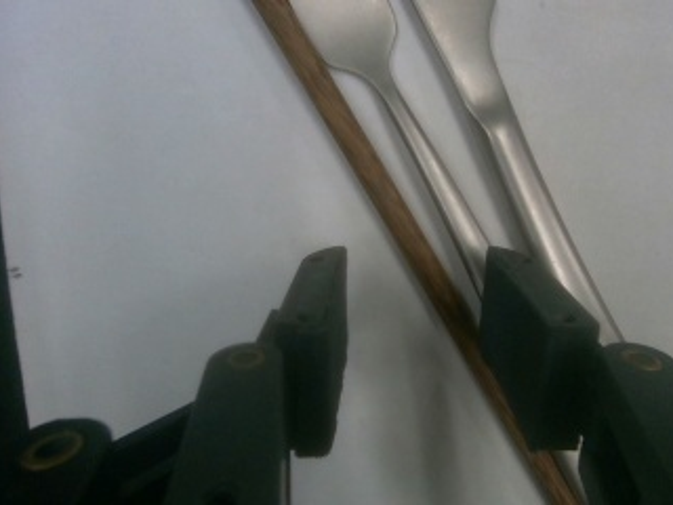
Input: Range to the silver table knife @ 518,171? [cm] Round it.
Output: Looks like 11 centimeters.
Input: What's the straight distance from the surface at 68,34 over to the stainless steel fork @ 423,148? [cm] Round it.
Output: I'd say 9 centimeters.
Input: For this image, determine the depth of the thin brown wooden chopstick @ 392,200. [cm] Round it.
Output: 11 centimeters, roughly.
Input: the depth at the stainless steel fork @ 423,148? [cm] Round it.
Output: Roughly 11 centimeters from the viewpoint.
Input: Please give distance of the silver table knife @ 518,171 from the surface at 139,337. [cm] Round it.
Output: My estimate is 10 centimeters.
Input: depth from camera for the white table @ 141,158
[cm] Round it.
Output: Estimated at 12 centimeters.
Input: Estimate depth: the surface at 74,318. [cm] Round it.
Output: I'd estimate 12 centimeters.
Input: For this image, determine the depth of the surface at 556,392. [cm] Round it.
Output: The surface at 556,392 sits about 7 centimeters away.
